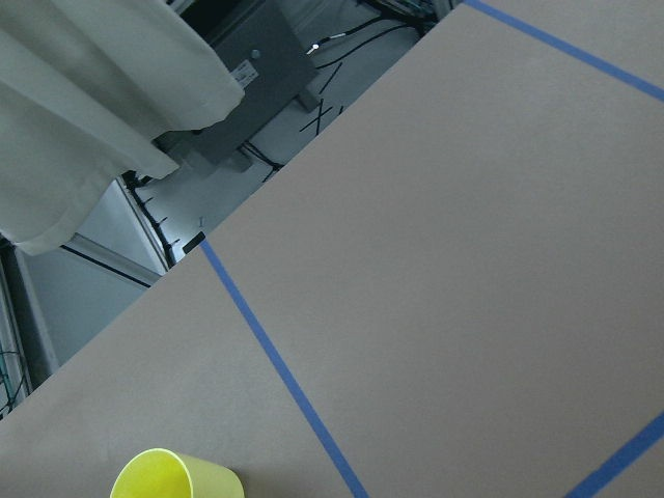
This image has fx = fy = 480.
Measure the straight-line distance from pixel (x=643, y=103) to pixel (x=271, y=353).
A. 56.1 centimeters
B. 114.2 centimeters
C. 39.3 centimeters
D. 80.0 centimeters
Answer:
C. 39.3 centimeters
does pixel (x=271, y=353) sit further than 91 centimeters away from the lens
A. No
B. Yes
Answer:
A. No
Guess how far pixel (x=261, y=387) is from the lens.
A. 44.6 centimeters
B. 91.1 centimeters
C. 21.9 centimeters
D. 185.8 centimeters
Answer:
A. 44.6 centimeters
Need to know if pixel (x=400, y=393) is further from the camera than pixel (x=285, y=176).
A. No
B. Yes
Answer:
A. No
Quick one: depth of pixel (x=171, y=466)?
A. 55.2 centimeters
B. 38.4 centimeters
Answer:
B. 38.4 centimeters
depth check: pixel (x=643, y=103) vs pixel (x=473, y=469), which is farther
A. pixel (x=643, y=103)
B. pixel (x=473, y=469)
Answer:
A. pixel (x=643, y=103)
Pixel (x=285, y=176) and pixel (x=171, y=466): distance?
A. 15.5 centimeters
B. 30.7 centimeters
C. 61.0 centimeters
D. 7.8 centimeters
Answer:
B. 30.7 centimeters
